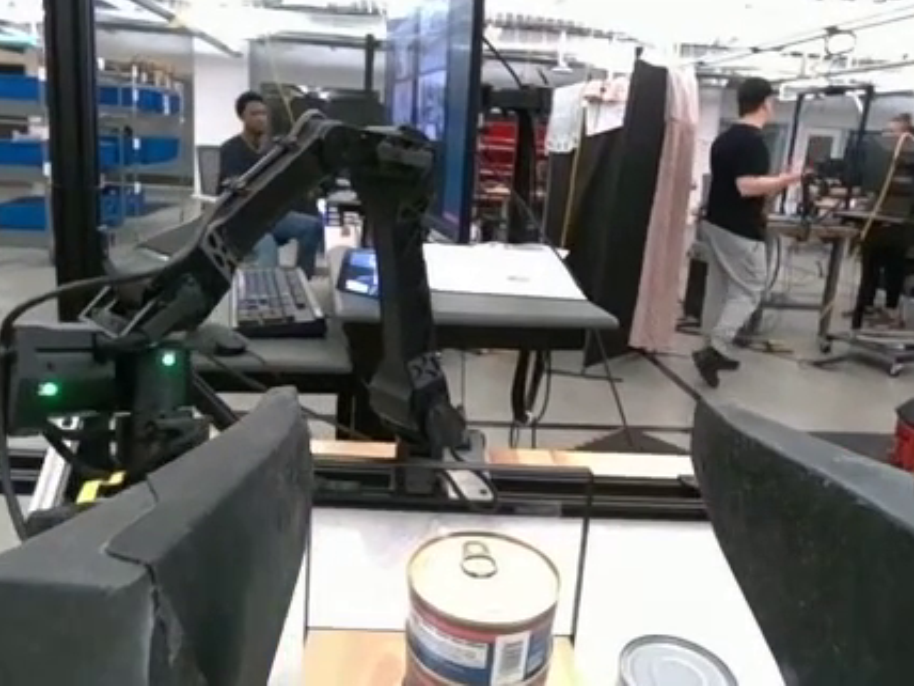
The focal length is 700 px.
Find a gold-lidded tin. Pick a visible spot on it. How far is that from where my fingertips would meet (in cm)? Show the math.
Where the fingertips would meet: at (512, 422), depth ≈ 10.9 cm
Gold-lidded tin: at (483, 578), depth ≈ 38.3 cm
Forward = object depth - fingertip depth = 38.3 - 10.9 = 27.4 cm
Right of the fingertips ≈ 1.1 cm
Down from the fingertips ≈ 13.3 cm
Total distance = √(forward² + right² + down²) = √(27.4² + 1.1² + 13.3²) = 30.5 cm
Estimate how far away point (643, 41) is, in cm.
500.8
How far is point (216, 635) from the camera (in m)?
0.072
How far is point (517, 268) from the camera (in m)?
1.348
